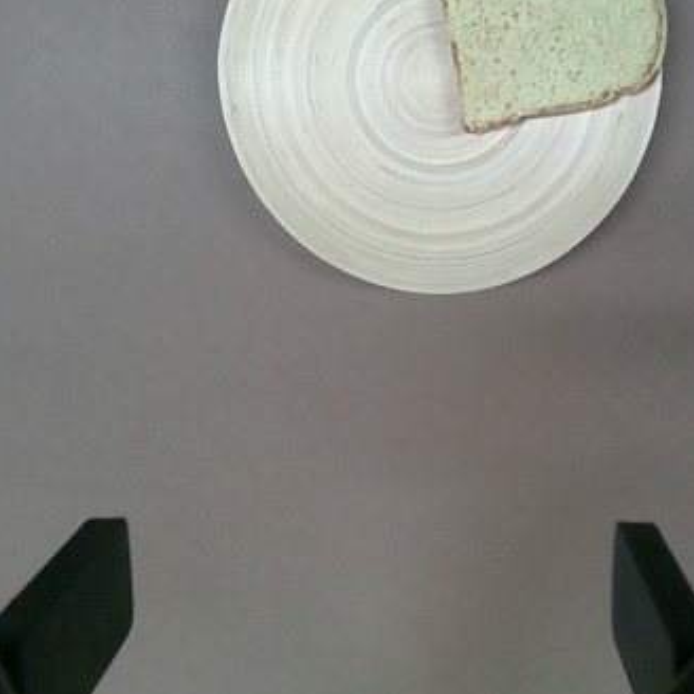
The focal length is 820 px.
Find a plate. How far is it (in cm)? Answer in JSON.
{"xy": [339, 98], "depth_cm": 59.2}
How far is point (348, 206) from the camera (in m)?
0.594
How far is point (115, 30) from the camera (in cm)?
60.5
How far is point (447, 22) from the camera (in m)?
0.564
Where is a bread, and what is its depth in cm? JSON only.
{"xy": [555, 24], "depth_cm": 54.4}
